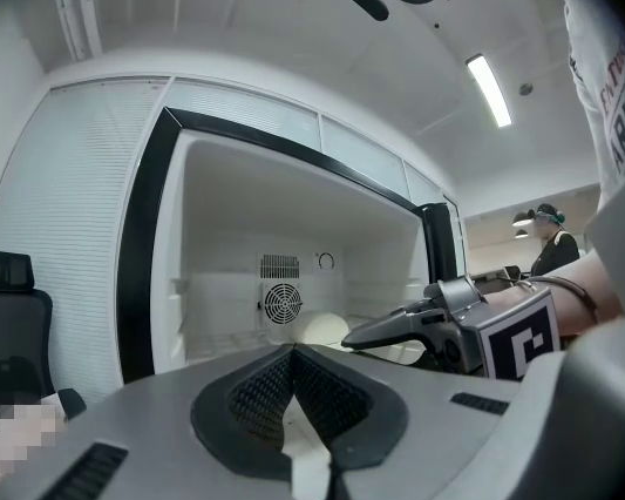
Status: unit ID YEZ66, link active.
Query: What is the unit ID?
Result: The unit ID is YEZ66.
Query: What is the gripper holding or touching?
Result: There is a whitish, strip-like piece between the near gripper's jaws, but it's unclear what it is.
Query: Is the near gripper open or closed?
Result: The near gripper's jaws look closed at the tips, with a gap between them nearer the camera.
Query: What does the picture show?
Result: A gripper is in front of an open, white-lined fridge or freezer-like compartment with a round fan grille at the back, while another gripper device reaches in from the right.
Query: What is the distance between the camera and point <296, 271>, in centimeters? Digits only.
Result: 36.9
